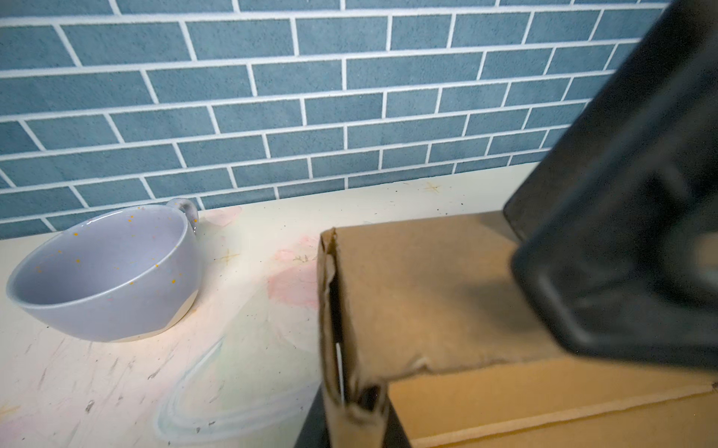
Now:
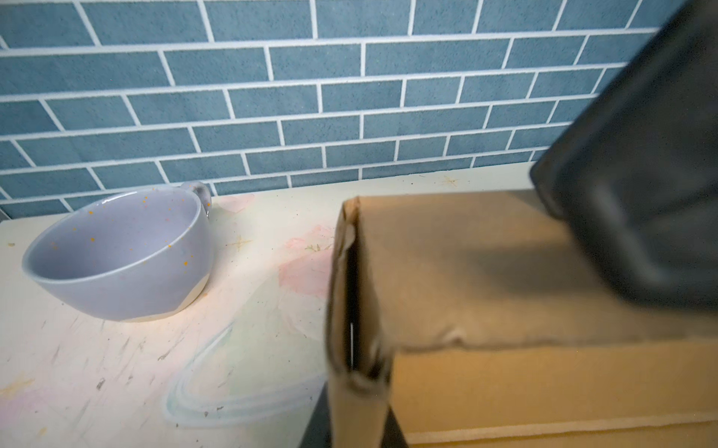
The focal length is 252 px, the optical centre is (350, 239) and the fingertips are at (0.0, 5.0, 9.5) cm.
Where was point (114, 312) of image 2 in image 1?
[103, 333]
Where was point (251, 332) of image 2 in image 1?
[241, 346]
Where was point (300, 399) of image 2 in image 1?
[291, 410]
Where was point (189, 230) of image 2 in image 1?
[177, 249]
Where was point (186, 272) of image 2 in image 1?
[174, 290]
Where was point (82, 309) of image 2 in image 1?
[68, 332]
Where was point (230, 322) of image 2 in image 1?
[220, 337]
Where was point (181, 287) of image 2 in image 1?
[169, 304]
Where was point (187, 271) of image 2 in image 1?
[175, 289]
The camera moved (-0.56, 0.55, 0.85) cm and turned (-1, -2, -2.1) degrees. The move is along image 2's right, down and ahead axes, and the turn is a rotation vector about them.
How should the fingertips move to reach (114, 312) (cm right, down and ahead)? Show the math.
In image 1: (103, 333)
Lens distortion: small
Without the rotation = (103, 333) rotated by (1, 2, 2.1) degrees = (118, 316)
Disparity in x = 118 − 114 = 4 px, too small to triangulate
Estimated depth ≈ 19.0 cm
Right of the camera ≈ -17.8 cm
Down from the camera ≈ 5.1 cm
Offset = (right, down, depth) − fingertips = (-17.8, 5.1, 19.0) − (0.0, 5.0, 9.5) = (-17.8, 0.1, 9.5) cm
Would the fingertips close on that exact spot? no
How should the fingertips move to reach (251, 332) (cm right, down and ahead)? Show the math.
In image 1: (241, 346)
Lens distortion: small
Without the rotation = (241, 346) rotated by (1, 2, 2.1) degrees = (248, 336)
Disparity in y = 336 − 332 = 4 px, too small to triangulate
Estimated depth ≈ 22.6 cm
Right of the camera ≈ -8.9 cm
Down from the camera ≈ 7.8 cm
Offset = (right, down, depth) − fingertips = (-8.9, 7.8, 22.6) − (0.0, 5.0, 9.5) = (-8.9, 2.8, 13.1) cm
Would the fingertips close on that exact spot? no
